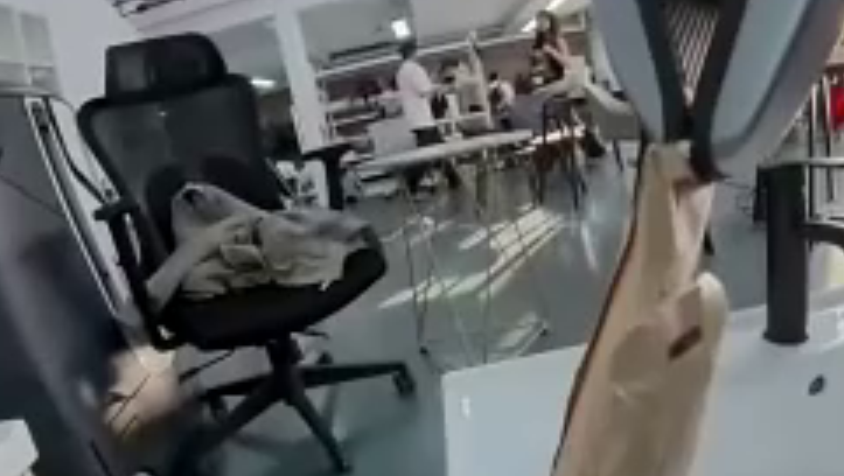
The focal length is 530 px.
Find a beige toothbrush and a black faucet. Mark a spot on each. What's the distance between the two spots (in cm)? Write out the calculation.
Beige toothbrush: pixel (639, 383), depth ~ 13.2 cm
Black faucet: pixel (789, 229), depth ~ 45.9 cm
Offset across the image ~ 27.6 cm
Depth offset = 45.9 - 13.2 = 32.7 cm
Total distance = sqrt(offset across the image**2 + depth offset**2) = sqrt(27.6**2 + 32.7**2) = 42.8 cm
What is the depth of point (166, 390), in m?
1.286
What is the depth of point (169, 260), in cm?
124.3
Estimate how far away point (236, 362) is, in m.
1.601
